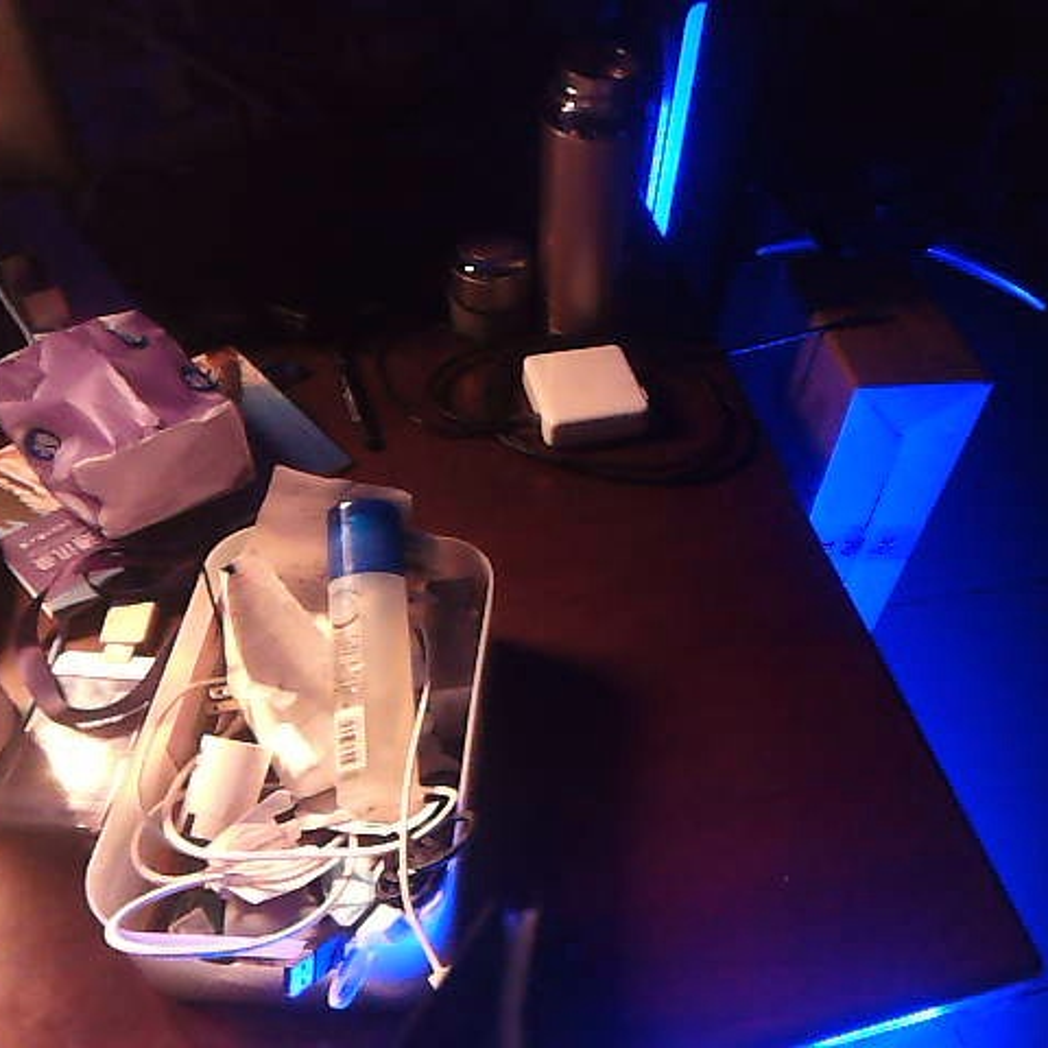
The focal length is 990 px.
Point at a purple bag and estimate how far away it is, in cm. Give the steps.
Location: (127, 431)
Edge pixels: (73, 328), (167, 516)
Span in pixels = sqrt((167 - 73)^2 + (516 - 328)^2) = 210 px
Actual span ≈ 13.2 cm
Distance from the camera = focal length * actual span / span in pixels = 990 * 13.2 / 210 = 62.2 cm
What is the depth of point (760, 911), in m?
0.51
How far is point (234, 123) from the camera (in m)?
0.92
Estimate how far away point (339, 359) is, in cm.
75.6
